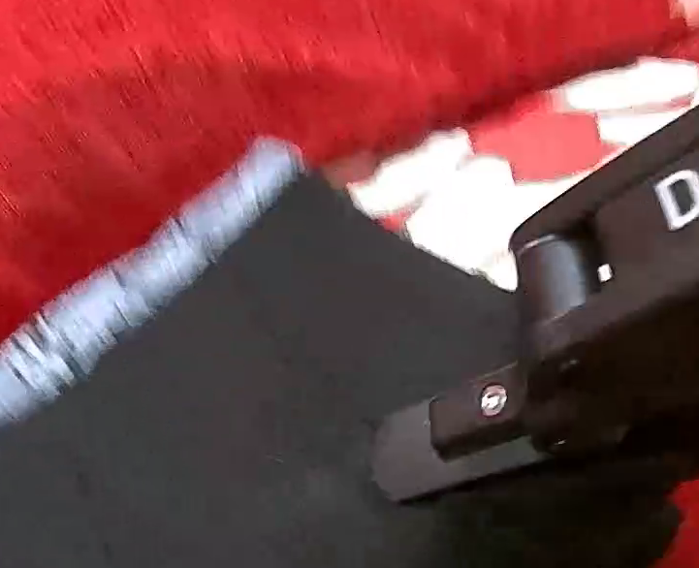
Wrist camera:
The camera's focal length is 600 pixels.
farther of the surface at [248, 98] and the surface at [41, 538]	surface at [248, 98]
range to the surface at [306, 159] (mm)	315
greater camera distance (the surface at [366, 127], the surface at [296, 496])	surface at [366, 127]
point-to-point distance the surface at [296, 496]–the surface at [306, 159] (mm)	211
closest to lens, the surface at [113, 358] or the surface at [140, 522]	surface at [140, 522]
